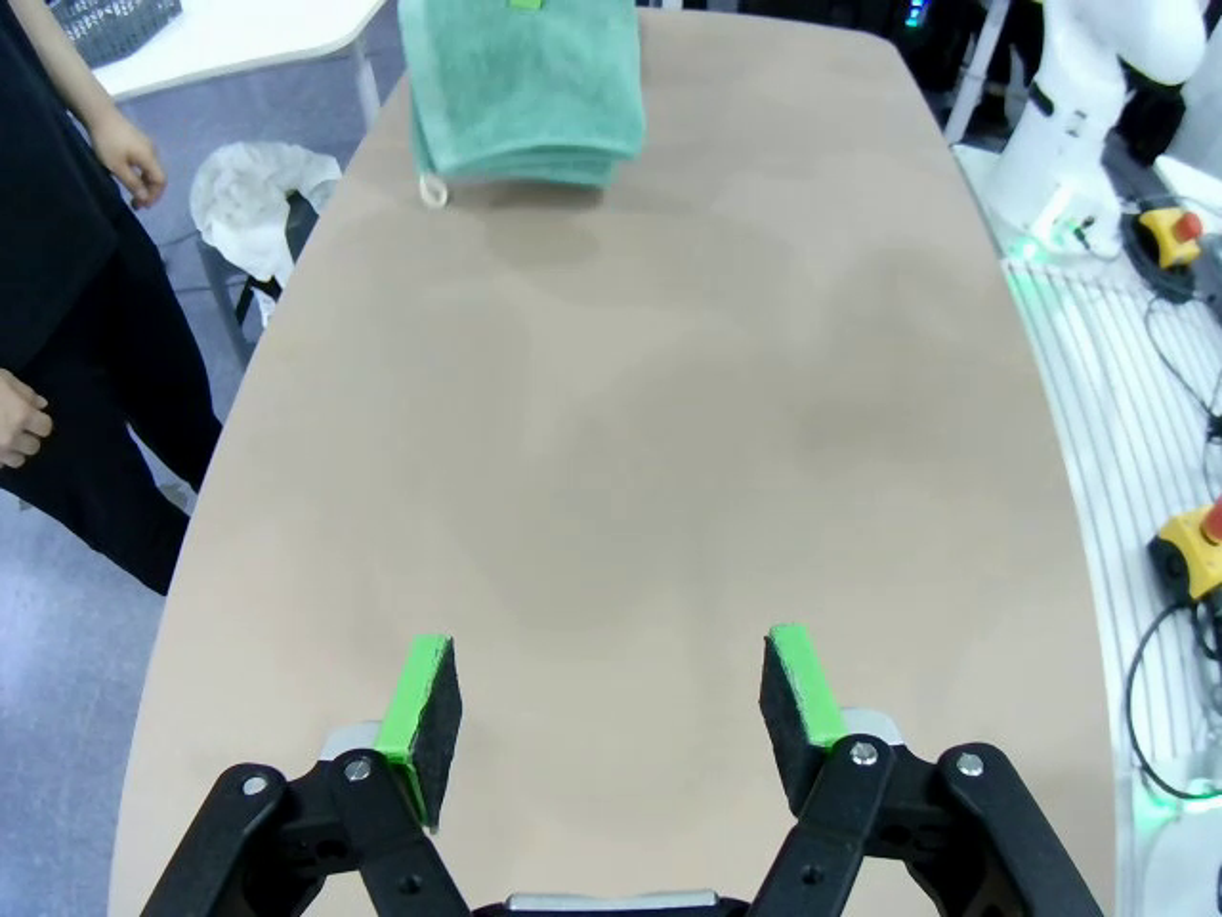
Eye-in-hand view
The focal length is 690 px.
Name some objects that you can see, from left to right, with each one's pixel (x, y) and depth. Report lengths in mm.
white table: [210, 39]; 811 mm
white plastic bag: [239, 205]; 1187 mm
green towel: [550, 90]; 466 mm
white table: [781, 367]; 462 mm

